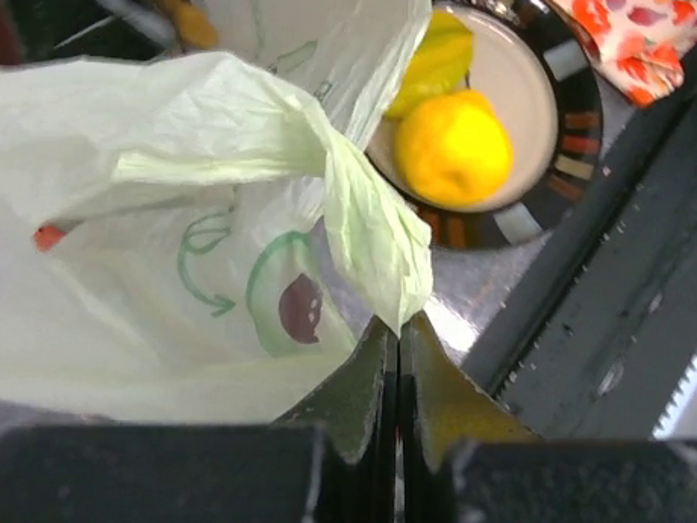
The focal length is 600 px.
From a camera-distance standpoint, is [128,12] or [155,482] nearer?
[155,482]

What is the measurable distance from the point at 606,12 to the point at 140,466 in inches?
19.53

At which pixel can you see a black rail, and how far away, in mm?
(641, 290), 438 mm

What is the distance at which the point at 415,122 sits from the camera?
14.48 inches

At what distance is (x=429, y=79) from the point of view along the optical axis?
379mm

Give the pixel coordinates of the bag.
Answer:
[141,229]

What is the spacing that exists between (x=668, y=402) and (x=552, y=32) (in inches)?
11.61

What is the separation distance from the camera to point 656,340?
432mm

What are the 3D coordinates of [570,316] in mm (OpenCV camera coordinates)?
(164, 40, 426)

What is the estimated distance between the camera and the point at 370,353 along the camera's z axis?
113mm

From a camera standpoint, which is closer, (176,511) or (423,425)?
(176,511)

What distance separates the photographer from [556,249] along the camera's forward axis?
442mm

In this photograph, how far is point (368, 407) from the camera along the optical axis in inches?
3.44

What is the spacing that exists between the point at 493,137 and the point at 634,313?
18.6 centimetres

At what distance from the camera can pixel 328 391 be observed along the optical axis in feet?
0.312

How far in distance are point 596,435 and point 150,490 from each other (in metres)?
0.437

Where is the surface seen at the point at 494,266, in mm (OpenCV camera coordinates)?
(106, 3, 423)

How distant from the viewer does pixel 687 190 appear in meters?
0.460

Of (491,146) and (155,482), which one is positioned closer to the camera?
(155,482)

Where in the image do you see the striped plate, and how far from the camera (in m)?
[581, 108], 0.429 m

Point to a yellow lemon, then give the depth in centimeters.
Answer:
(453,149), 35.7 centimeters
